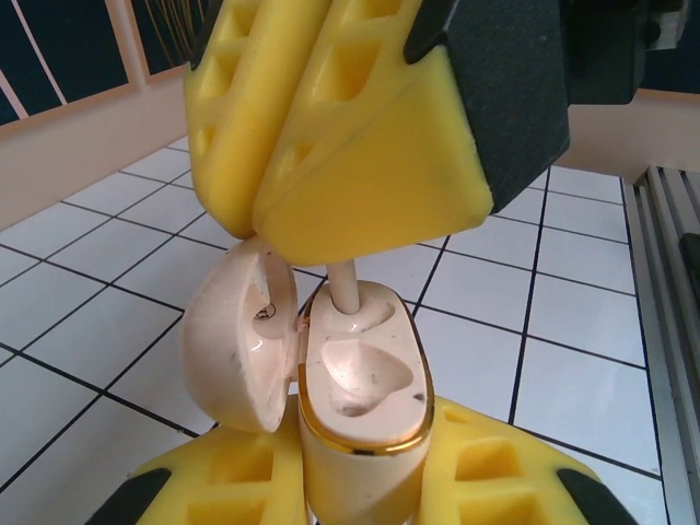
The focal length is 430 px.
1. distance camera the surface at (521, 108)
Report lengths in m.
0.072 meters.
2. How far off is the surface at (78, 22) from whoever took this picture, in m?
Its depth is about 0.545 meters.
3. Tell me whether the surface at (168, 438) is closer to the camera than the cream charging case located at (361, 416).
no
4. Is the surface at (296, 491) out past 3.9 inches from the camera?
no
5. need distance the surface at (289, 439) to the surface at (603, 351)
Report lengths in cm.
38.5 centimeters
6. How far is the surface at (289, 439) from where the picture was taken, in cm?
The camera is 7.3 centimeters from the surface at (289, 439).
